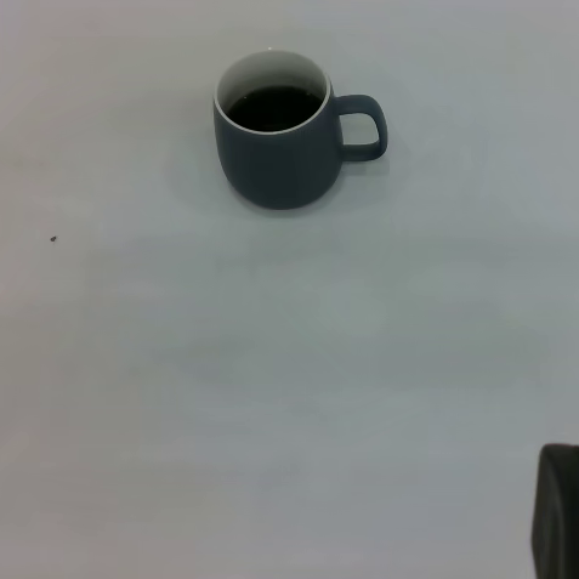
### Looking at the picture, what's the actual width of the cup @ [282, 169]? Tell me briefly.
Something like 10.1 cm.

